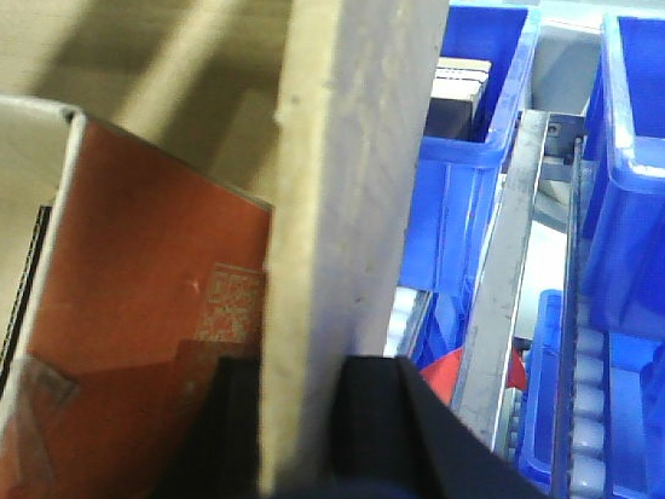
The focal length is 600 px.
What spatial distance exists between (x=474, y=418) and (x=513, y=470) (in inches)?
15.91

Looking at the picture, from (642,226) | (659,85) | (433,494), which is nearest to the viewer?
(433,494)

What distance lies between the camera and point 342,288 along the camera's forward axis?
9.8cm

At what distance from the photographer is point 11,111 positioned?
136 millimetres

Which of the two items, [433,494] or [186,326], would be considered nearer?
[433,494]

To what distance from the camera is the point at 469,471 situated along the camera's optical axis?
77 millimetres

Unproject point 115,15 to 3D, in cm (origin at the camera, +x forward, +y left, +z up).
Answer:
(30.0, 11.0, 11.9)

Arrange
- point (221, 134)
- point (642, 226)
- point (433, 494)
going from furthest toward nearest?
point (642, 226)
point (221, 134)
point (433, 494)

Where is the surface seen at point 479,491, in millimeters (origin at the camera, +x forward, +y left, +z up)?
(72, -17, -28)

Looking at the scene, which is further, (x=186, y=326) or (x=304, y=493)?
(x=186, y=326)

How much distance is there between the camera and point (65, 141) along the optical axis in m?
0.14

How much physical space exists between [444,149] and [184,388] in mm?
389

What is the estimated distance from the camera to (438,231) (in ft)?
2.01

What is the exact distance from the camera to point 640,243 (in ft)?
1.61

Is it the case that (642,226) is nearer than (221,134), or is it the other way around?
(221,134)

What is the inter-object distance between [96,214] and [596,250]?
0.50 m

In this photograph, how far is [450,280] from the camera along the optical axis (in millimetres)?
657

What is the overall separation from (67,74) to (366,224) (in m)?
0.25

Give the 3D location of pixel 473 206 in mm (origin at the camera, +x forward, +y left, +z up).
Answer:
(541, -125, 39)

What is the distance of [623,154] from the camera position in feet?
1.47

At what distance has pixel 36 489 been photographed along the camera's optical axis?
120 millimetres

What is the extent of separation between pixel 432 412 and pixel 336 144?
0.04 metres

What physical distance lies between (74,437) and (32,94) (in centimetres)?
24.4
